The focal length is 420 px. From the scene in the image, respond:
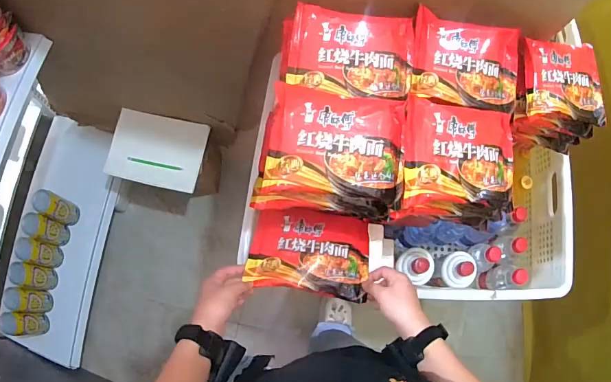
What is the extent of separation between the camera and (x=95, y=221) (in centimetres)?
126.2

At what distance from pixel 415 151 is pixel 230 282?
30.7 centimetres

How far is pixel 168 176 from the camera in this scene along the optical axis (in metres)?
1.150

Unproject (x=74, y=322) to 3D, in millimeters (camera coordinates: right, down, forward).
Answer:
(-734, 453, 1174)

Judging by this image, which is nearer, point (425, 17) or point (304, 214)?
point (425, 17)

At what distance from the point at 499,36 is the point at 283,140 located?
14.19 inches

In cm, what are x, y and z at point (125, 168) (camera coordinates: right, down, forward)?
(-52.2, -5.4, 114.3)

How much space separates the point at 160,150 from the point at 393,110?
0.815 metres

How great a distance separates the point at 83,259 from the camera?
1.231m

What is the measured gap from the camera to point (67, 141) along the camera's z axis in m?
1.320

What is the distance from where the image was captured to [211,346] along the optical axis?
1.589ft

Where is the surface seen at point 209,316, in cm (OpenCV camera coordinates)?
(-11.8, 16.0, 50.6)

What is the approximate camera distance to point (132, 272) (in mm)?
1291

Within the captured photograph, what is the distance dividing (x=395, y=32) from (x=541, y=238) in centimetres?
51.1

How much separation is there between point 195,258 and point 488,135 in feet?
3.570

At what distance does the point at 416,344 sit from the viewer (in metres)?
0.513

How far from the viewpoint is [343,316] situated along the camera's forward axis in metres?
1.315

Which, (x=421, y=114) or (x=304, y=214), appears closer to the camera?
(x=421, y=114)

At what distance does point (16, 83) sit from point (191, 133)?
51.5 centimetres

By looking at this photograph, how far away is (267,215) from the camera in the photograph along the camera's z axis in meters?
0.663

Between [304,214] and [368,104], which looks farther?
[304,214]
